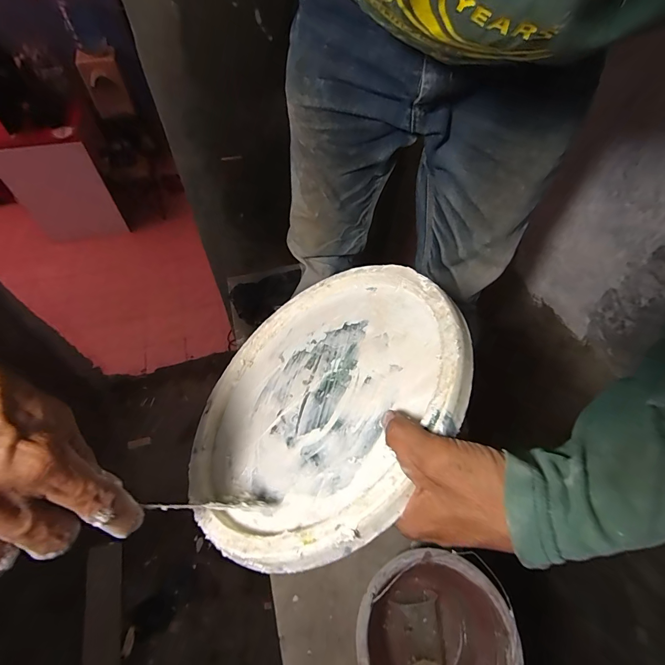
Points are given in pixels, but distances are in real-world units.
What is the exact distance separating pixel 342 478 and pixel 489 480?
112 mm

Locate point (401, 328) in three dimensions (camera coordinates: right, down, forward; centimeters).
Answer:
(6.4, -0.4, 33.2)

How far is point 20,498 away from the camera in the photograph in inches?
6.93

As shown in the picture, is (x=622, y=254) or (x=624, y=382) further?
(x=622, y=254)

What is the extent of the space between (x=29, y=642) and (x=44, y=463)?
1.82 m

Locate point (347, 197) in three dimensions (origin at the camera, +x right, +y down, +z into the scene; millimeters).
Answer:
(25, -216, 570)

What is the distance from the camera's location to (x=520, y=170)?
1.492 ft

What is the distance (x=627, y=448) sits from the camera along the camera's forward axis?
17.8 cm

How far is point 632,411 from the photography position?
0.19m

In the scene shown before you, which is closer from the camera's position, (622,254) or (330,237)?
(330,237)

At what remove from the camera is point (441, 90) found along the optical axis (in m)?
0.40

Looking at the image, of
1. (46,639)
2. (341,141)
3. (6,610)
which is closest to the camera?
(341,141)

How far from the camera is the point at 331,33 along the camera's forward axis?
1.359 feet

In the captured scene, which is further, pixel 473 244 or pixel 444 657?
pixel 444 657

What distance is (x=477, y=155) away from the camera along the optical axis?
0.46 metres

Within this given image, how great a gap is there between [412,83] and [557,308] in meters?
0.71

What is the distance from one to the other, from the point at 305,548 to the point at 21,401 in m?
0.19

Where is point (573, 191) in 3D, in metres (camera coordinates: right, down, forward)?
(0.527, -0.308, 0.777)

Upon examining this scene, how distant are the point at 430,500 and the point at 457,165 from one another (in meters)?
0.44

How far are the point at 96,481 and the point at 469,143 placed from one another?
51.7 cm

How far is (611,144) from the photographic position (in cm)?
68.5

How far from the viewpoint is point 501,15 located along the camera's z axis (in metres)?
0.19

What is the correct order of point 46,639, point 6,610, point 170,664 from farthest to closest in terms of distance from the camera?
point 170,664
point 46,639
point 6,610
